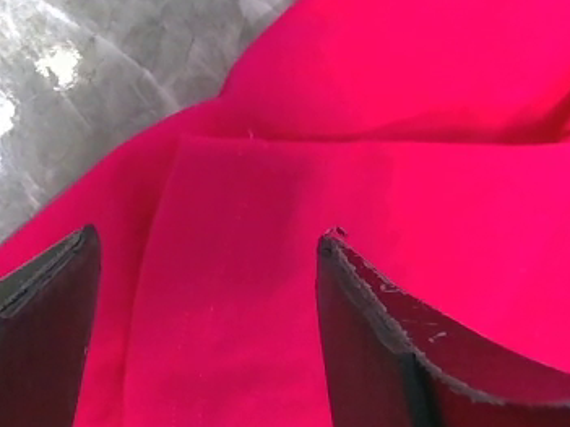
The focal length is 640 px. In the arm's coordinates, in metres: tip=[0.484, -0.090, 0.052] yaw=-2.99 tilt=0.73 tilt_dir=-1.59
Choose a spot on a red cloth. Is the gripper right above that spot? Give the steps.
Red cloth: at (505, 96)
Where the gripper would land: (196, 224)
Offset right in the image ≈ 0.091 m
Offset up in the image ≈ 0.035 m
Image right, in the arm's axes = (cos(yaw), sin(yaw)) = (cos(-2.99), sin(-2.99)) = (-0.989, -0.151)
Image up, in the arm's axes = (-sin(yaw), cos(yaw)) = (0.151, -0.989)
Move = offset right × image right + offset up × image up = 0.091 × (-0.989, -0.151) + 0.035 × (0.151, -0.989) = (-0.085, -0.048) m
Goal = tip + move = (0.484, -0.090) + (-0.085, -0.048) = (0.399, -0.138) m
Length of the move = √((-0.085)² + (-0.048)²) = 0.098 m
Lined up (within 0.02 m)? 0.098 ≥ 0.02, so no
